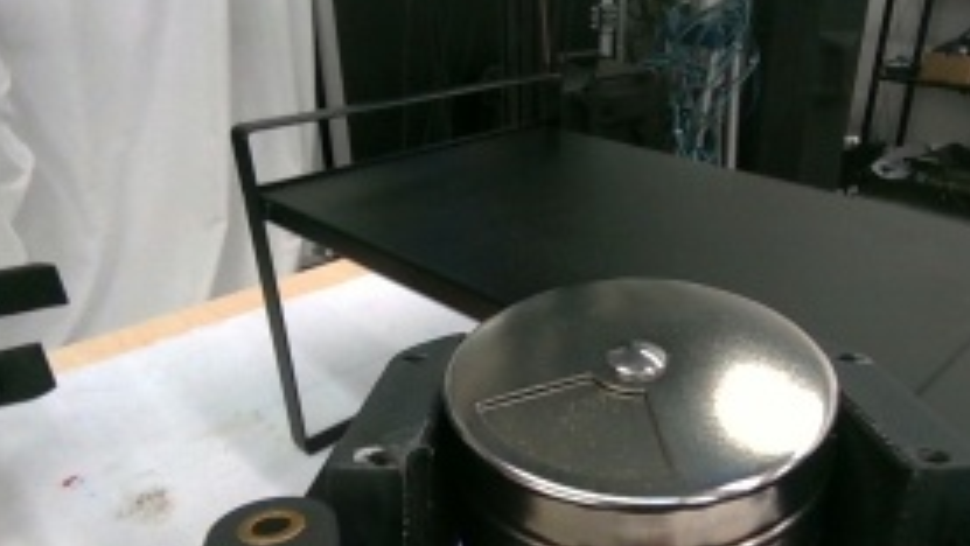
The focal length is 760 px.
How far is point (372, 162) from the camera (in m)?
0.413
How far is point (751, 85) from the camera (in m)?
2.381
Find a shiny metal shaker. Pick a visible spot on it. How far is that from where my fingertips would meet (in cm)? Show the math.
Where the fingertips would meet: pixel (612, 395), depth ≈ 11.2 cm
Shiny metal shaker: pixel (642, 393), depth ≈ 8.1 cm
Ahead = object depth − fingertip depth = 8.1 − 11.2 = -3.1 cm
Right of the fingertips ≈ 0.1 cm
Down from the fingertips ≈ -0.2 cm
Total distance = √(ahead² + right² + down²) = √((-3.1)² + 0.1² + (-0.2)²) = 3.1 cm
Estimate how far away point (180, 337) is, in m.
0.554
